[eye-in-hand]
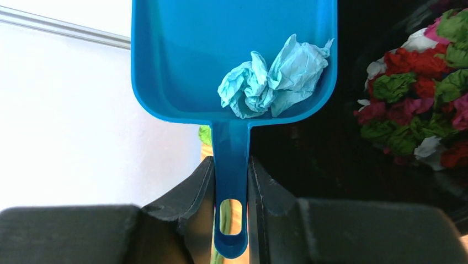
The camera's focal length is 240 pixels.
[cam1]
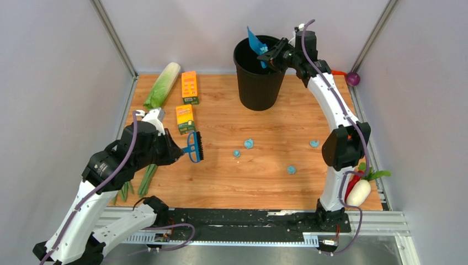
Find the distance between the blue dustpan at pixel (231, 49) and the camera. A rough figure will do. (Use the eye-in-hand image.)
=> about 152mm
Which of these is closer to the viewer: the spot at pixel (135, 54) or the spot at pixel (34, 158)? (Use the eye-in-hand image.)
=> the spot at pixel (135, 54)
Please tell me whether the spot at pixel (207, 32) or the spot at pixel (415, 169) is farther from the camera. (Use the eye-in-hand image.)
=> the spot at pixel (415, 169)
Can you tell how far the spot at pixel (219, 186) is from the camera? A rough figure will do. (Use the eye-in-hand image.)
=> about 130mm
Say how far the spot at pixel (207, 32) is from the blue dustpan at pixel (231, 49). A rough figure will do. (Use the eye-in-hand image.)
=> about 19mm
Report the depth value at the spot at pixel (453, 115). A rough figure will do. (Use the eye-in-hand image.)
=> about 263mm
